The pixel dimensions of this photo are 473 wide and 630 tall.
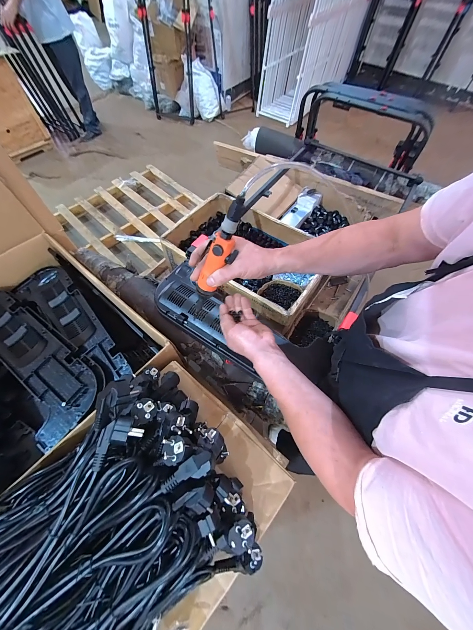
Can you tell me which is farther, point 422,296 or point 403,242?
point 403,242

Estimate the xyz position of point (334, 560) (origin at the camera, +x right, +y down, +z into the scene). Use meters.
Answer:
(0.465, 1.167, 1.136)

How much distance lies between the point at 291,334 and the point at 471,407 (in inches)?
24.61

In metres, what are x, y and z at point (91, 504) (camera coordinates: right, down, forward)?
(-0.184, 0.241, 0.304)

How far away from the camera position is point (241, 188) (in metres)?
1.100

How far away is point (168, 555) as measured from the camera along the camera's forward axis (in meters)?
0.318

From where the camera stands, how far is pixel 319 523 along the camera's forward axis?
1.210 metres

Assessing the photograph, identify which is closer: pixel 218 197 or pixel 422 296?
pixel 422 296

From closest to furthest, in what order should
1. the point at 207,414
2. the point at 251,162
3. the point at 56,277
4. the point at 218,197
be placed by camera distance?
the point at 207,414 → the point at 56,277 → the point at 218,197 → the point at 251,162

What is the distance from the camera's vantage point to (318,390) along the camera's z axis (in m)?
0.432

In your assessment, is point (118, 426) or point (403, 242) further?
point (403, 242)

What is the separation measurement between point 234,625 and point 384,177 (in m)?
1.931

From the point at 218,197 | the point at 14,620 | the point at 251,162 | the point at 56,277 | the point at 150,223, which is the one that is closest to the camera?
the point at 14,620

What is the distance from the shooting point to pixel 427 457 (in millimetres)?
217

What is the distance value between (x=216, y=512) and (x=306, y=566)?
1245mm

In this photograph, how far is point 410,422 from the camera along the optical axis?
25.0 cm

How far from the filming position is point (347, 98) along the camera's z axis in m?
0.932

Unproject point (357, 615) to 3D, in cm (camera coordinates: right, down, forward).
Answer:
(52.2, 129.6, 103.2)

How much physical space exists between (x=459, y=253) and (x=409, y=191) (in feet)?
2.933

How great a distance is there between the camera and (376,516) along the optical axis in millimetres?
257

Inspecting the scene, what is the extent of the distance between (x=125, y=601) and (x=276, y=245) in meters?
0.950

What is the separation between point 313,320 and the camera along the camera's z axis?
0.862 meters

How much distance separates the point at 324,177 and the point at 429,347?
976 mm
